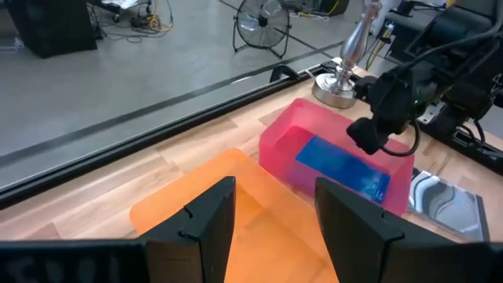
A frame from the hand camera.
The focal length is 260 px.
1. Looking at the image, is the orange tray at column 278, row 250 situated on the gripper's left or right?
right
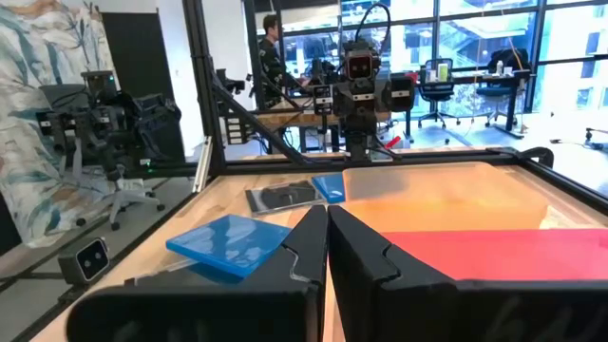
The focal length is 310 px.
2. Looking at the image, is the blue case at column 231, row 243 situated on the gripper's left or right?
left
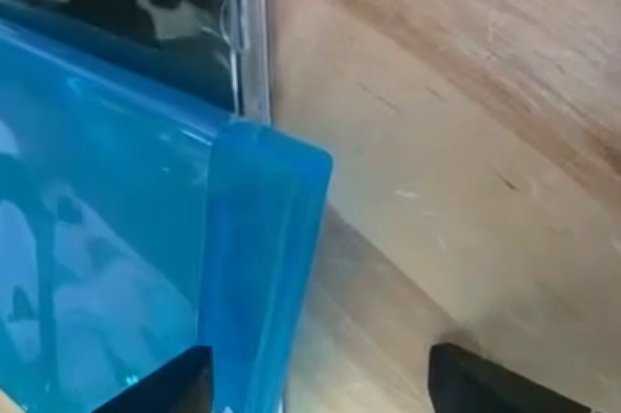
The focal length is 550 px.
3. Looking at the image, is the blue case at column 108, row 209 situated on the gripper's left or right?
left
